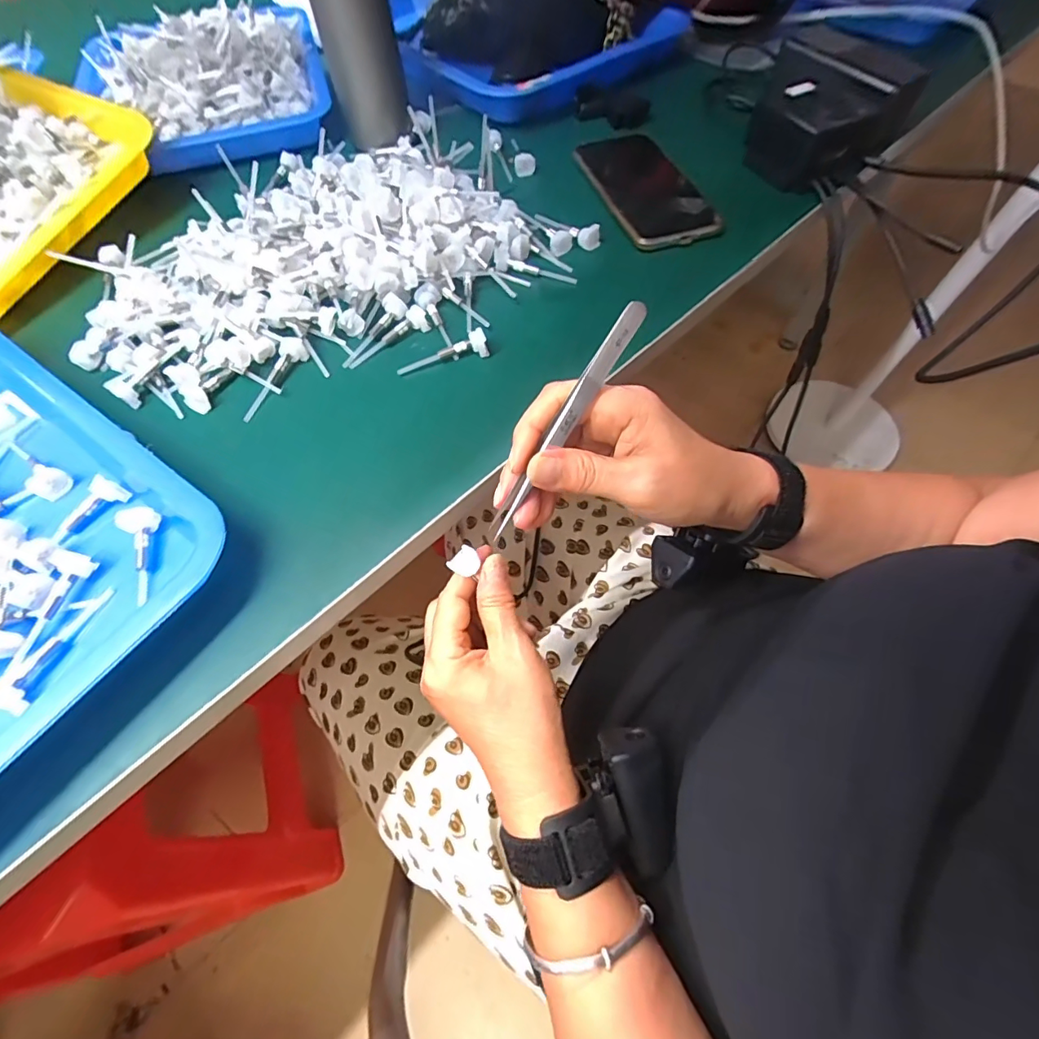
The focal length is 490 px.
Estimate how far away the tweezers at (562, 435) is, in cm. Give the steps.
Edges: (641, 302), (491, 545)
Actual size parallel to the image plane ~ 14.3 cm
Size in pixels = sqrt((641 - 491)**2 + (545 - 302)**2) = 286 px
Depth = focal length * actual size / size in pixels = 490 * 14.3 / 286 = 24.5 cm
